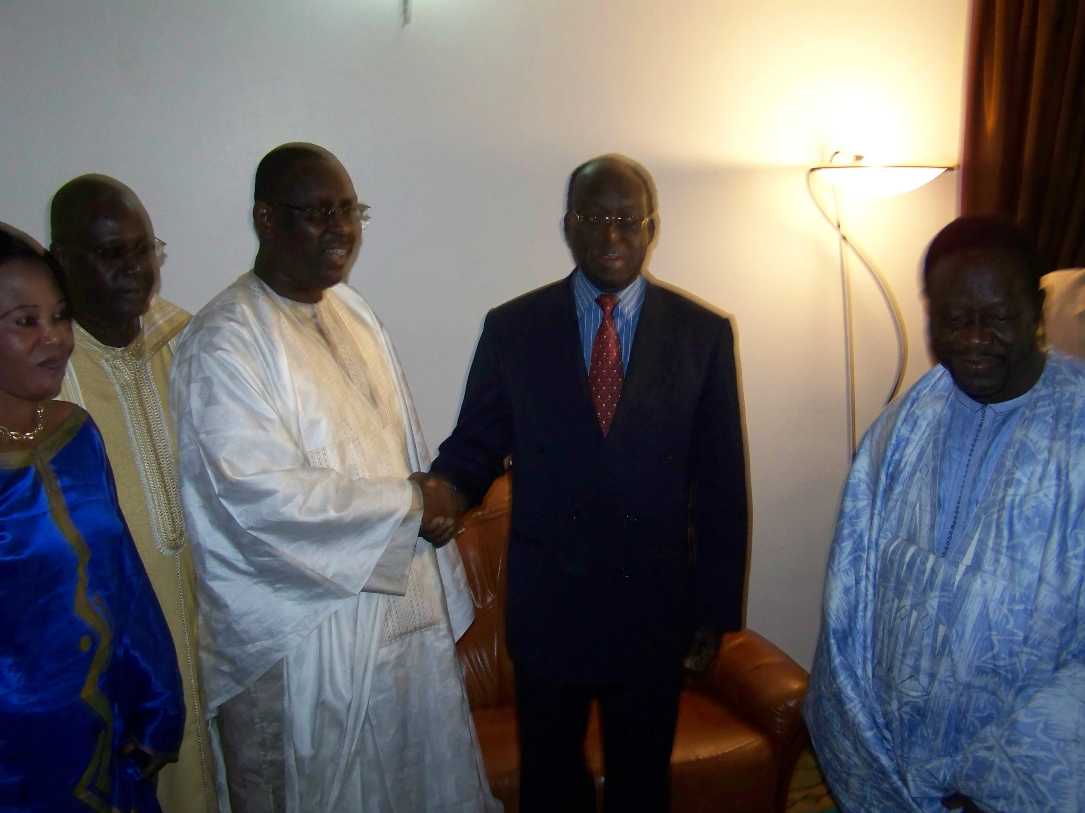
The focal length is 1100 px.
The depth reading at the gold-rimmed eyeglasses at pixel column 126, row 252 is 177 centimetres.
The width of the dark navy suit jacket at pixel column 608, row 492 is 45 centimetres.
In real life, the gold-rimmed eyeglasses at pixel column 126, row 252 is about 14 centimetres long.
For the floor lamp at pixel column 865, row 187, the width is 33 centimetres.
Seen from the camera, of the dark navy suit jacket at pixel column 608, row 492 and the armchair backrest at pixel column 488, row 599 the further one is the armchair backrest.
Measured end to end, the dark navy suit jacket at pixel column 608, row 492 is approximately 66 centimetres.
